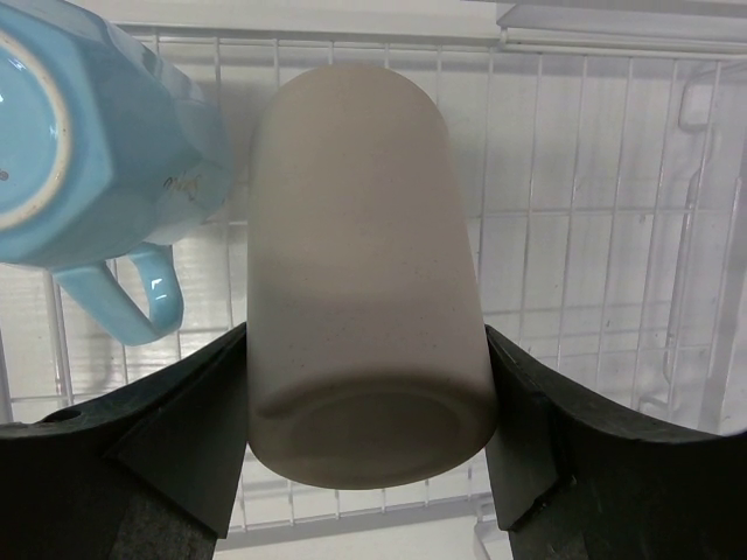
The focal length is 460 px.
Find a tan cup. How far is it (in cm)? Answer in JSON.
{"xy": [371, 391], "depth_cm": 10.0}
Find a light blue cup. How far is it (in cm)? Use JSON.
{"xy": [114, 154], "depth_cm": 11.1}
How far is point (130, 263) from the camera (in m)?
0.257
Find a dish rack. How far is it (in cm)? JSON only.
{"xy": [600, 148], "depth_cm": 29.3}
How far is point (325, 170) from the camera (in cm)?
12.3
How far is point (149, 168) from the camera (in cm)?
12.4
